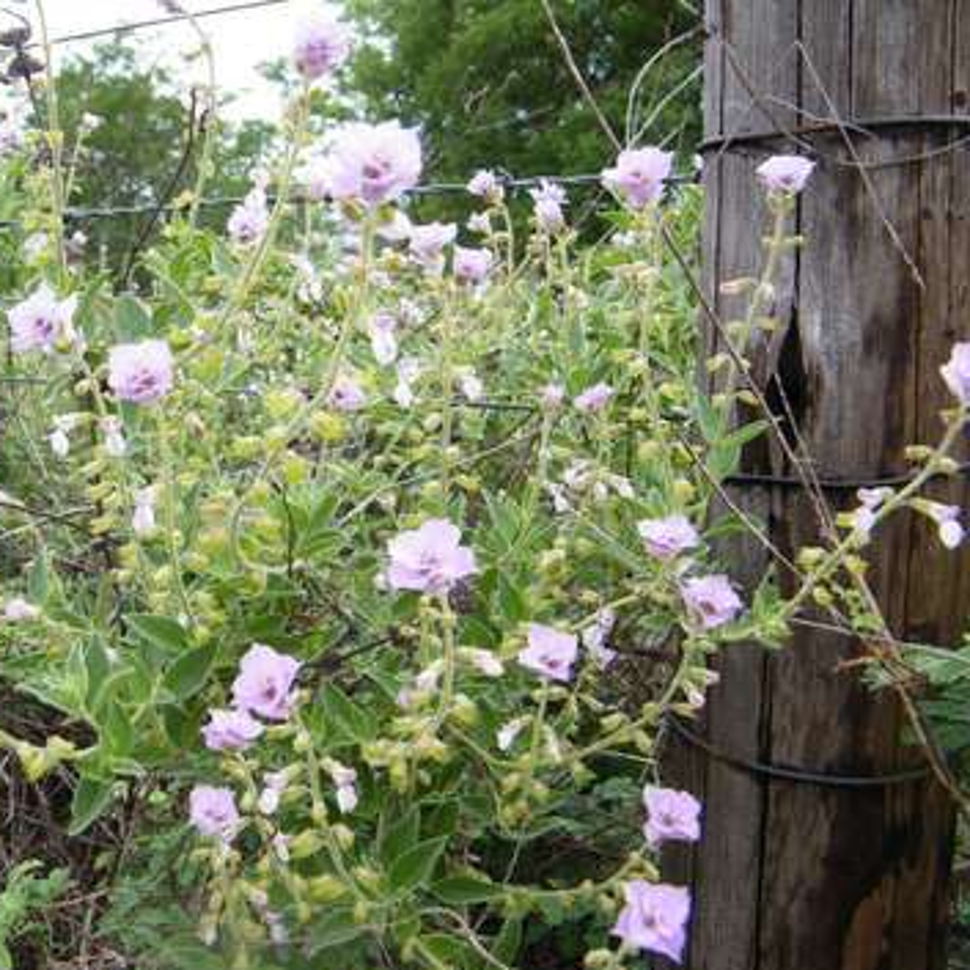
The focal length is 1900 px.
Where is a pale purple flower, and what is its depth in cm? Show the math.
Location: (375, 163)
Edge pixels: (331, 174), (419, 149)
Apparent size = sqrt((419 - 331)^2 + (174 - 149)^2) = 91 px
Real size ≈ 4.0 cm
Distance = focal length * real size / apparent size = 1900 * 4.0 / 91 = 83.5 cm
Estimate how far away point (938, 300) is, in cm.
99.5
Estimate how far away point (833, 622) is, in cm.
101.7
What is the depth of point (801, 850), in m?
1.024
